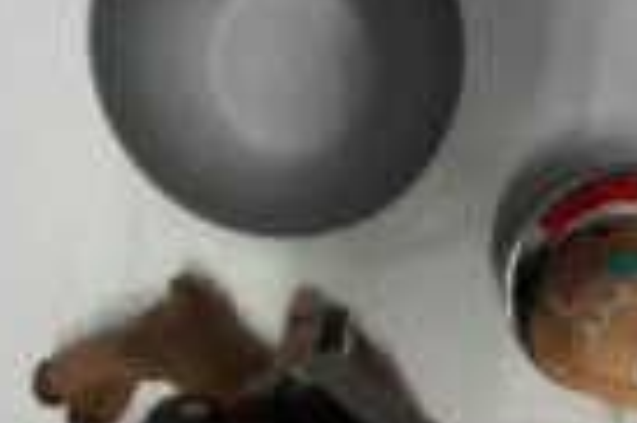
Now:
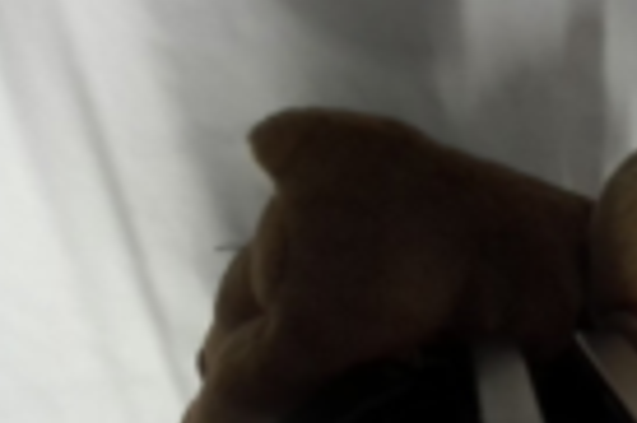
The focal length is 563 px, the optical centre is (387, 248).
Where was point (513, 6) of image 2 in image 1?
[311, 269]
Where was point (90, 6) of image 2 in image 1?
[58, 205]
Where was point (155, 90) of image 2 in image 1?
[84, 259]
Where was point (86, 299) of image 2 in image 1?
[4, 366]
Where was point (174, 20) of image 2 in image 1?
[106, 225]
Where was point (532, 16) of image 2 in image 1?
[322, 277]
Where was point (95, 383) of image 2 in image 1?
out of view
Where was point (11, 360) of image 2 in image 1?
out of view
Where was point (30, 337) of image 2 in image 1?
out of view
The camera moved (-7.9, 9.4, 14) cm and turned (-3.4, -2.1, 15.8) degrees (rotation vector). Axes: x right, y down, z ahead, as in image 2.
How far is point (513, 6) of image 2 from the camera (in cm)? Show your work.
In image 1: (311, 269)
Lens distortion: small
Corrected for the turn = (311, 269) rotated by (3.4, 2.1, -15.8) degrees = (336, 253)
Disparity in y = 253 - 6 = 247 px
Pixels from centre = 253 - 248 = 5 px
Depth = (focal length * move down - pixels from centre * move ahead) / disparity = (563 * 9.4 - 5 * 14) / 247 = (5292.2 - 70) / 247 = 5222.2 / 247 = 21.1 cm
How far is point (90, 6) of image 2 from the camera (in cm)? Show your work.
In image 1: (58, 205)
Lens distortion: small
Corrected for the turn = (58, 205) rotated by (3.4, 2.1, -15.8) degrees = (81, 260)
Disparity in y = 260 - 6 = 254 px
Pixels from centre = 260 - 248 = 12 px
Depth = (focal length * move down - pixels from centre * move ahead) / disparity = (563 * 9.4 - 12 * 14) / 254 = (5292.2 - 168) / 254 = 5124.2 / 254 = 20.2 cm
